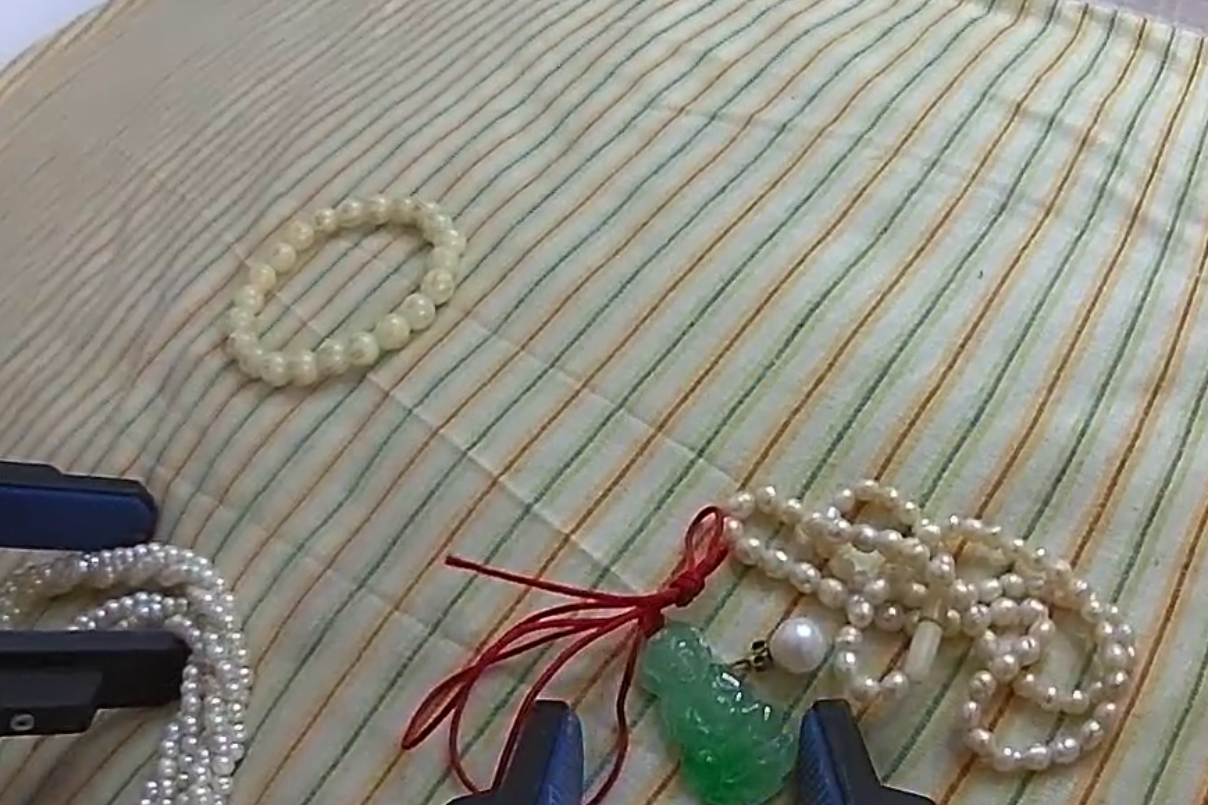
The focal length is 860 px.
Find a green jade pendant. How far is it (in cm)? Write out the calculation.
Pixel: (723, 725)
Opposite edges: (665, 738), (761, 693)
Apparent span = √((761 − 665)² + (738 − 693)²) = 106 px
True span ≈ 1.6 cm
Depth = focal length × true span / apparent span = 860 × 1.6 / 106 = 13.0 cm
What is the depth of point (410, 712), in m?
0.131
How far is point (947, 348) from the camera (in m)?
0.153
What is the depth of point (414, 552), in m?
0.146
